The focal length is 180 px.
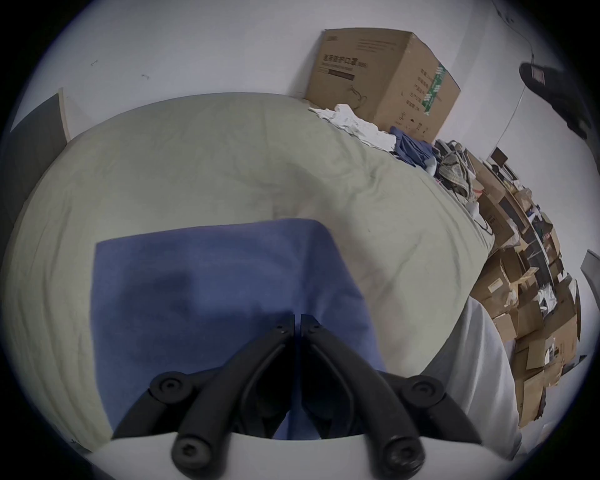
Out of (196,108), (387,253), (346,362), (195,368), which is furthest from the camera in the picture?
(196,108)

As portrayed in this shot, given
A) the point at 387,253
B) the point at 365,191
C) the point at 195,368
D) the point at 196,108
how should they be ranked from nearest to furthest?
the point at 195,368
the point at 387,253
the point at 365,191
the point at 196,108

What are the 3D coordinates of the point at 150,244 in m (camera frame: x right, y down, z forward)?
(-0.147, 0.004, 0.134)

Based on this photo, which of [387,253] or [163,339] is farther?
[387,253]

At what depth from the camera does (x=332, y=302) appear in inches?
5.76

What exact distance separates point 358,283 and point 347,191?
0.16 meters

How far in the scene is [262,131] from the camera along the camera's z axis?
0.36 metres

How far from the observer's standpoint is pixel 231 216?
19.8 centimetres

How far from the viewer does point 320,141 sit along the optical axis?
1.303ft

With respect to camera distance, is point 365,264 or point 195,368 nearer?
point 195,368

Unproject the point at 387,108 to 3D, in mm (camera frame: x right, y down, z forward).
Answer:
(330, -501, 497)

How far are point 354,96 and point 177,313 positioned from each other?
86.7 cm

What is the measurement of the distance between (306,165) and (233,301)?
0.26 m

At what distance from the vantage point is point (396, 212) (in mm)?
290

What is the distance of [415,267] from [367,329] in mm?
146

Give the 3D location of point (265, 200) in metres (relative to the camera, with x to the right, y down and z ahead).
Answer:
(-0.045, -0.053, 0.226)

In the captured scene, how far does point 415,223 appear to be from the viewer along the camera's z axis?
0.29m

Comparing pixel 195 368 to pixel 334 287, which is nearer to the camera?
pixel 195 368

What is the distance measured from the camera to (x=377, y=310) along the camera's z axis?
0.17 meters

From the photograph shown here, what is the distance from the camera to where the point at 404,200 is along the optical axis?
1.087 feet

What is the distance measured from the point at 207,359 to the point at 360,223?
24.1cm

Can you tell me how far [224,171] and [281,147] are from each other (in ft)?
0.46

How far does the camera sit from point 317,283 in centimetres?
15.5
